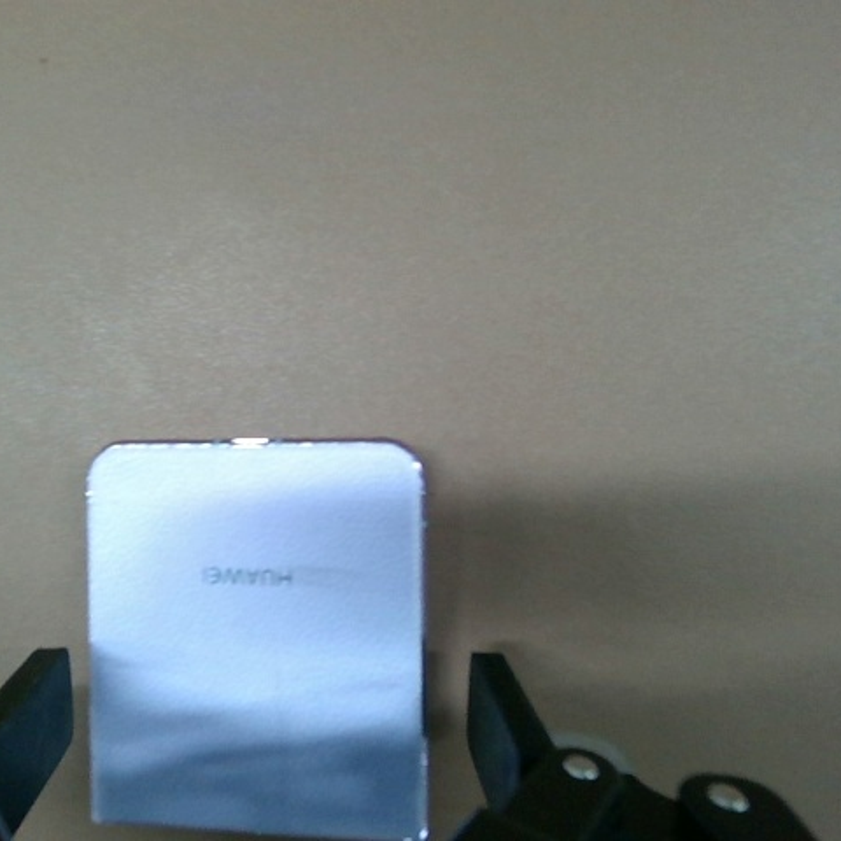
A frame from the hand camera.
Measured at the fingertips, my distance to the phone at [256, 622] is 2.3 centimetres.
